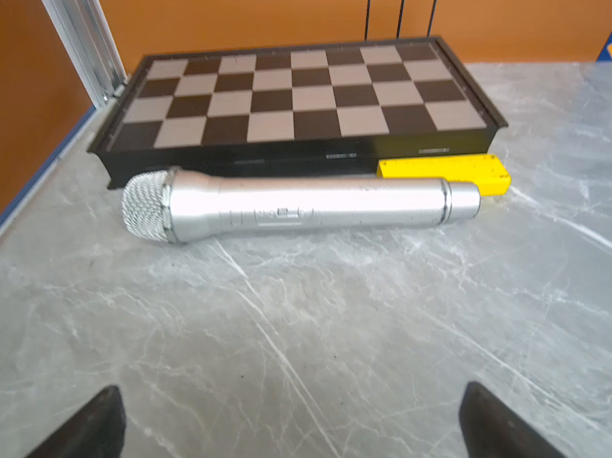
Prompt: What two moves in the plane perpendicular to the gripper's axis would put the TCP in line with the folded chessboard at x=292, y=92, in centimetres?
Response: left 0.1cm and up 3.7cm

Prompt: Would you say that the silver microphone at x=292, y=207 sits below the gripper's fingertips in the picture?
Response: no

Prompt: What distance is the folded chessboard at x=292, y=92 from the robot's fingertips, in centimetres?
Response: ~25.3cm

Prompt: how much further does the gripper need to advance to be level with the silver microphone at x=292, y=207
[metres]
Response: ~0.135m

